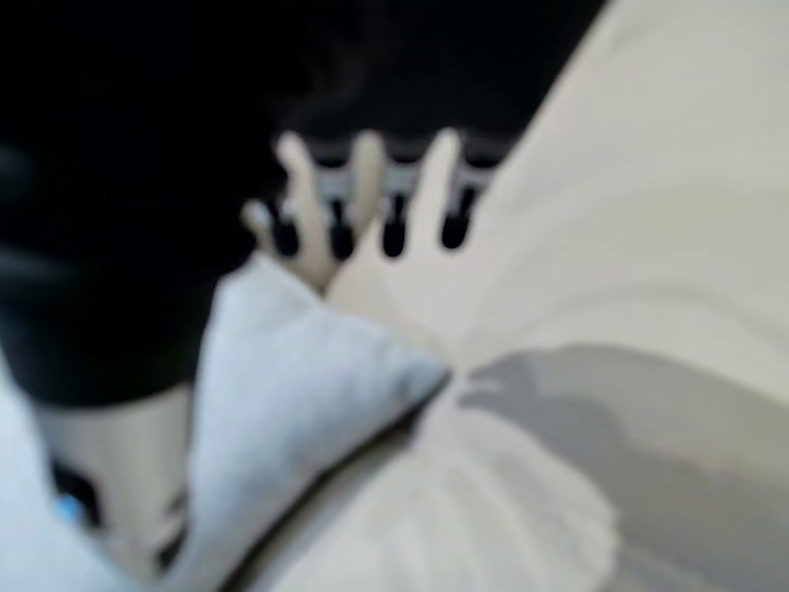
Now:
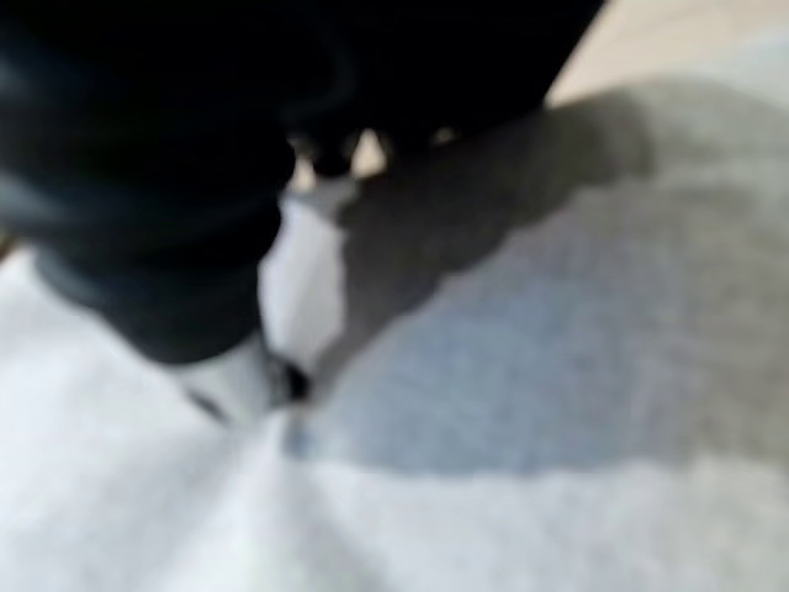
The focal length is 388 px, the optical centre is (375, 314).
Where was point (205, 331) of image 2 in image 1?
on the gripper
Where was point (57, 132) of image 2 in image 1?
on the gripper
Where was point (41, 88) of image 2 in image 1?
on the gripper
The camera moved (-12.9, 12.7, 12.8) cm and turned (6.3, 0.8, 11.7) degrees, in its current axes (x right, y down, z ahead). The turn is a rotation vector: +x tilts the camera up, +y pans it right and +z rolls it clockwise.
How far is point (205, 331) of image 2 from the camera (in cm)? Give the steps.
Same point in image 1: it moves with the camera, so can't triangulate
Estimated depth ~ 7.5 cm
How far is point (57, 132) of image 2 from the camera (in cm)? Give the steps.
Same point in image 1: it moves with the camera, so can't triangulate
Estimated depth ~ 4.5 cm
